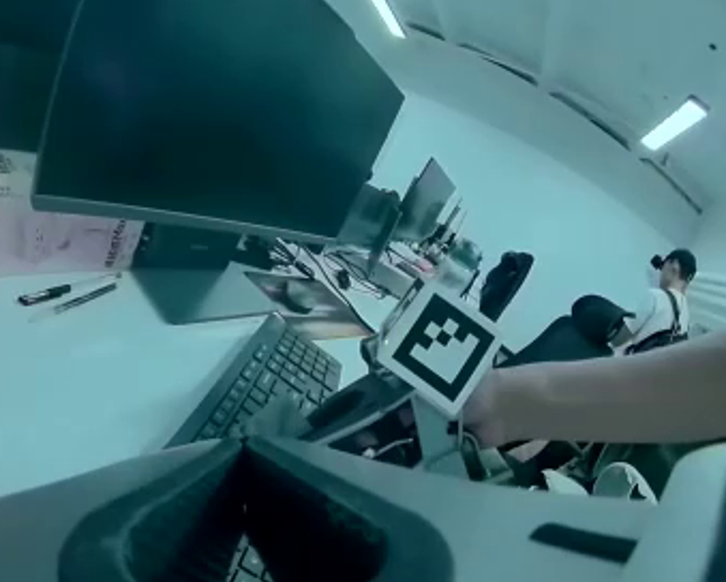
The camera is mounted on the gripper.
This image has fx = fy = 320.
**whats closer to the camera the spot at pixel column 63, row 473 or the keyboard near column 262, row 381**
the spot at pixel column 63, row 473

**Along the viewing direction, how far away is the spot at pixel column 298, row 227 (m)?**
0.545 m

**Let me know the depth of the spot at pixel column 422, row 230. In m, please.**
1.869 m

